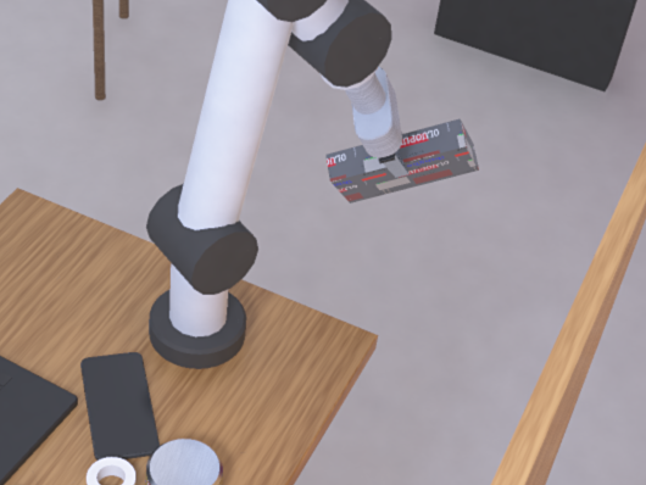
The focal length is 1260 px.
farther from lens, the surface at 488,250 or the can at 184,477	the surface at 488,250
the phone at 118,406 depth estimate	1.47 metres
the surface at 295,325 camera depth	1.61 metres
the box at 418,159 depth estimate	1.57 metres
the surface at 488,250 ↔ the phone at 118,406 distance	1.62 metres
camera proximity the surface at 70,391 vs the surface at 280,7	the surface at 280,7
